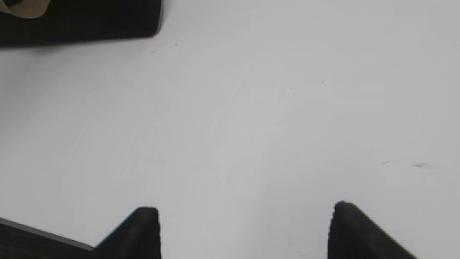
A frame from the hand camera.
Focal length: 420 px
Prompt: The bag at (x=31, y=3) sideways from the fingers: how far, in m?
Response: Left: 0.198 m

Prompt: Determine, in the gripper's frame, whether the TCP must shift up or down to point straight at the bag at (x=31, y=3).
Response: Up

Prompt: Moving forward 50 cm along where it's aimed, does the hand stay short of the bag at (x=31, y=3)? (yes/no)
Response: No

